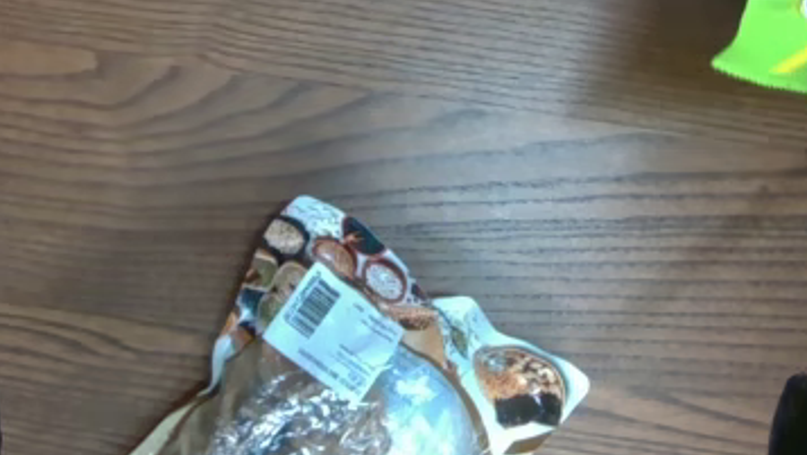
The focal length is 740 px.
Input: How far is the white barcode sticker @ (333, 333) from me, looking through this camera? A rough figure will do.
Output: Roughly 12 inches from the viewpoint.
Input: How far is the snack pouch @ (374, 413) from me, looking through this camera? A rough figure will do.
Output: Roughly 12 inches from the viewpoint.
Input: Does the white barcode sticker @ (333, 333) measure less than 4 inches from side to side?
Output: yes
